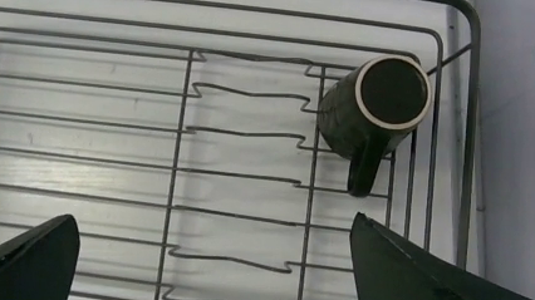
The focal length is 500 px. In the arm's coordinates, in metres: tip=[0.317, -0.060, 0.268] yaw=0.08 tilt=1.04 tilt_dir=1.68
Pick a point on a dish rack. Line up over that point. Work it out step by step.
Dish rack: at (132, 93)
Where the gripper would land: (238, 240)
Error right in the image ≈ -0.091 m
Error up in the image ≈ 0.125 m
Image right, in the arm's axes = (cos(yaw), sin(yaw)) = (cos(0.08), sin(0.08)) = (0.997, 0.080)
Image up, in the arm's axes = (-sin(yaw), cos(yaw)) = (-0.080, 0.997)
Move = error right · image right + error up · image up = -0.091 · (0.997, 0.080) + 0.125 · (-0.080, 0.997) = (-0.101, 0.117) m
Target = tip + move = (0.317, -0.060) + (-0.101, 0.117) = (0.216, 0.057) m
Distance to move = √((-0.101)² + 0.117²) = 0.155 m
Lined up to begin with (within 0.02 m)? 0.155 ≥ 0.02, so no
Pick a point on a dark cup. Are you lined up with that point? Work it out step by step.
Dark cup: at (379, 102)
Where the gripper would land: (238, 240)
Error right in the image ≈ 0.093 m
Error up in the image ≈ 0.086 m
Image right, in the arm's axes = (cos(yaw), sin(yaw)) = (cos(0.08), sin(0.08)) = (0.997, 0.080)
Image up, in the arm's axes = (-sin(yaw), cos(yaw)) = (-0.080, 0.997)
Move = error right · image right + error up · image up = 0.093 · (0.997, 0.080) + 0.086 · (-0.080, 0.997) = (0.086, 0.093) m
Target = tip + move = (0.317, -0.060) + (0.086, 0.093) = (0.403, 0.033) m
Distance to move = √(0.086² + 0.093²) = 0.127 m
Lined up (within 0.02 m)? 0.127 ≥ 0.02, so no
